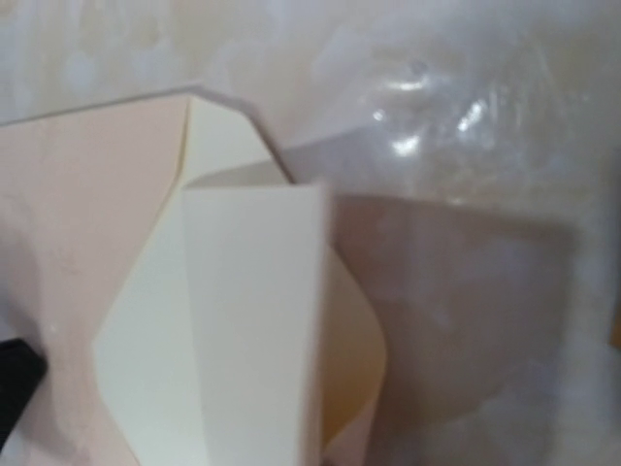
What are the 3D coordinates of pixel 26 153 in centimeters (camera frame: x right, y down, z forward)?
(-9.8, -2.8, 15.8)

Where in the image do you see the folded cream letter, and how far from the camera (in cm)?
(252, 320), 11.2 cm

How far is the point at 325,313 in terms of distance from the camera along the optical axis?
0.103 meters

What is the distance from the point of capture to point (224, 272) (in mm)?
115

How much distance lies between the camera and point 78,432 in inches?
6.38

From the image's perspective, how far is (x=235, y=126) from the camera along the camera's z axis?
0.366 feet

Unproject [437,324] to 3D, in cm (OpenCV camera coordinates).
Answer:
(2.6, 1.8, 9.4)

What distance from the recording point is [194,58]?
0.382 ft

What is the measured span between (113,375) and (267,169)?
0.285ft

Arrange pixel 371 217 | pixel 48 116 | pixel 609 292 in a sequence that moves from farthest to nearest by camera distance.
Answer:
pixel 48 116
pixel 371 217
pixel 609 292

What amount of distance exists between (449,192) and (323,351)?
42mm

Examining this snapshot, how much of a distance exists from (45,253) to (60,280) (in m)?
0.012

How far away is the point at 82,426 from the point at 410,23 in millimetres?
163

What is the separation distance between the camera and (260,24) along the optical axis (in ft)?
0.349

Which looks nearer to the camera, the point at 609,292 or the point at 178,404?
the point at 609,292

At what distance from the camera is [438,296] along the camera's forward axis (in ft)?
0.306

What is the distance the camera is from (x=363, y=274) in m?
0.101

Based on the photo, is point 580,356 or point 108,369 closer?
point 580,356
